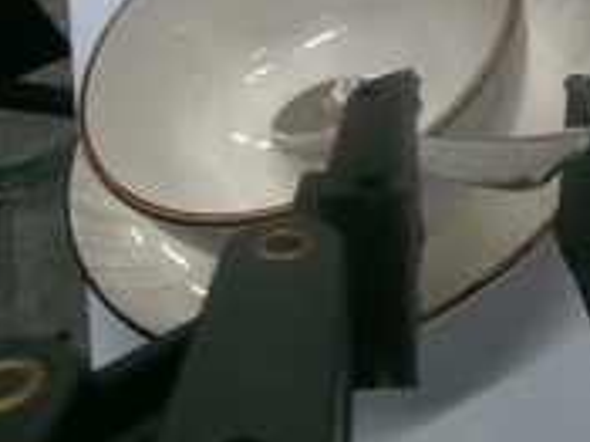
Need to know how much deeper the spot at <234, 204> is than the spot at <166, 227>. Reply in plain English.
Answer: The spot at <234, 204> sits 3.0 cm further back.
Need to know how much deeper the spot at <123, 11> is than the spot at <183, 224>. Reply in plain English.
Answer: The spot at <123, 11> sits 4.3 cm further back.
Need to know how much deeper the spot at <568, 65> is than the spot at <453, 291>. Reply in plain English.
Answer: The spot at <568, 65> sits 4.3 cm further back.
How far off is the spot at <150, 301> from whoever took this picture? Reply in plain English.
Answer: Somewhere near 20.6 cm.
